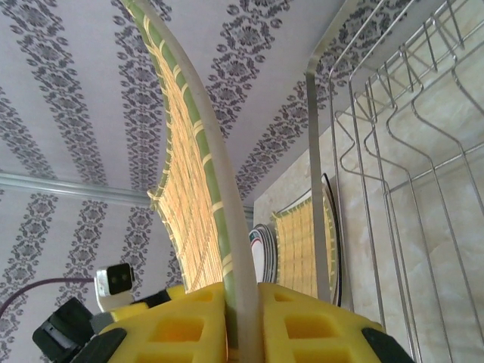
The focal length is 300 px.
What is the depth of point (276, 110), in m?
0.521
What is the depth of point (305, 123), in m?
0.551
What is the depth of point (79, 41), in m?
0.407
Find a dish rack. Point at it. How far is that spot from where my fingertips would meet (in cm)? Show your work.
Where the fingertips would meet: pixel (244, 297), depth ≈ 9.3 cm
Dish rack: pixel (407, 139), depth ≈ 36.2 cm
Ahead = object depth − fingertip depth = 36.2 − 9.3 = 26.9 cm
Right of the fingertips ≈ 20.2 cm
Down from the fingertips ≈ -9.1 cm
Straight-line distance = √(ahead² + right² + down²) = √(26.9² + 20.2² + (-9.1)²) = 34.8 cm
